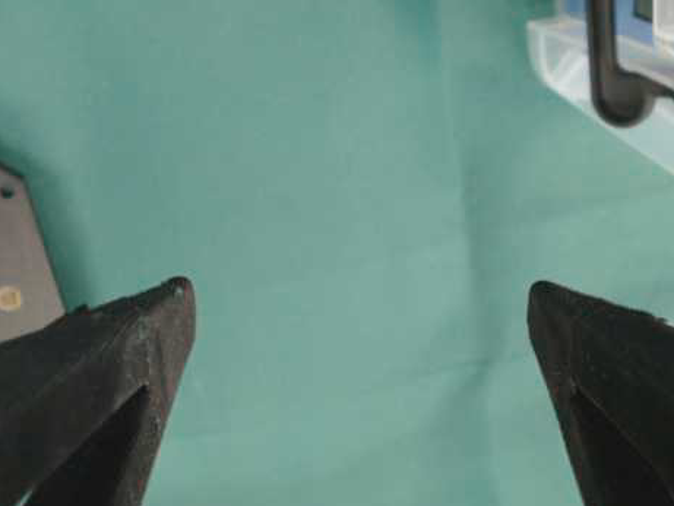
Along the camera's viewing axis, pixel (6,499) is 9.7 cm out.
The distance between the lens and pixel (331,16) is 37.9 cm.
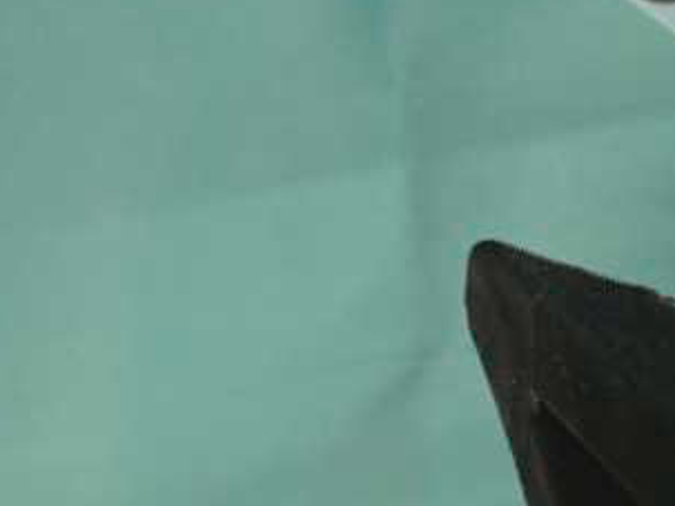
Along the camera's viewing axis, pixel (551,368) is 13.8 cm out.
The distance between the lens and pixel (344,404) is 46.7 cm.
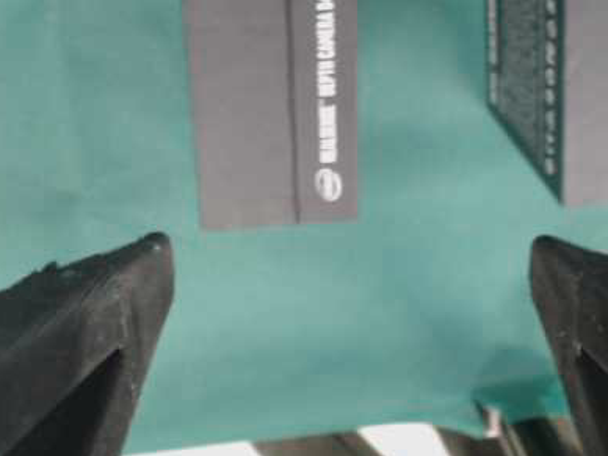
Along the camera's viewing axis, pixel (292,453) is 48.3 cm out.
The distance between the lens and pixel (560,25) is 31.8 cm.
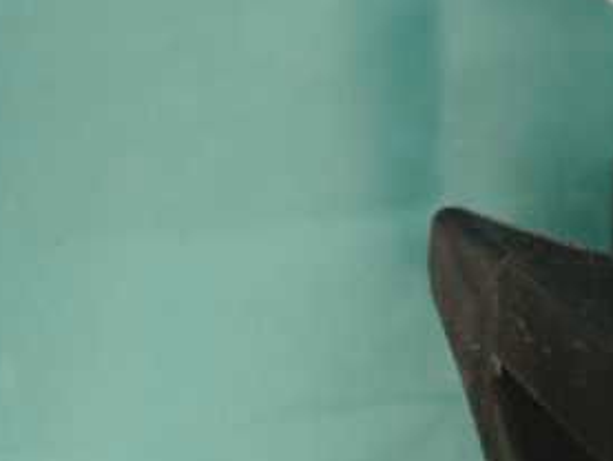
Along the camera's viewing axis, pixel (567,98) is 40.9 cm out.
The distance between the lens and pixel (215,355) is 42.9 cm.
